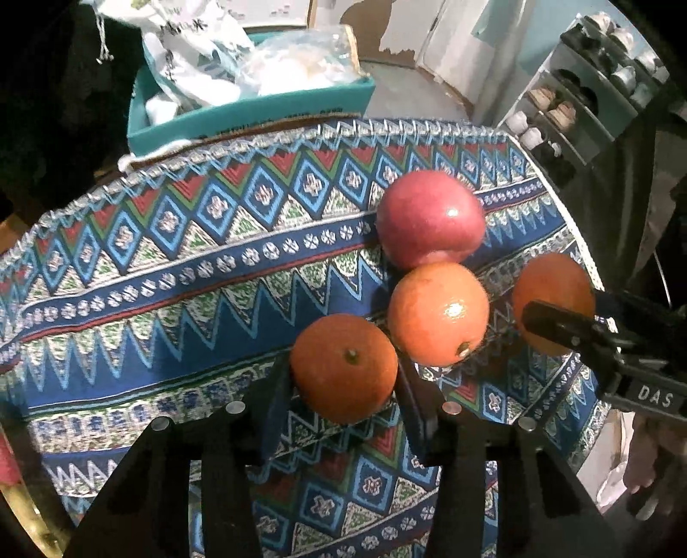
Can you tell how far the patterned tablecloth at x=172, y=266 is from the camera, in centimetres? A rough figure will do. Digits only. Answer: 15
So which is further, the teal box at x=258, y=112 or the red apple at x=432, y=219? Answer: teal box
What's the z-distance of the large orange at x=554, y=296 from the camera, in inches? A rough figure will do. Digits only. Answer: 5
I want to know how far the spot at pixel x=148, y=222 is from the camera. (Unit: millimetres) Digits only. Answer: 142
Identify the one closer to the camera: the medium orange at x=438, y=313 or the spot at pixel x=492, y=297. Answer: medium orange at x=438, y=313
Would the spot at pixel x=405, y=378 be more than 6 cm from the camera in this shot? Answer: yes
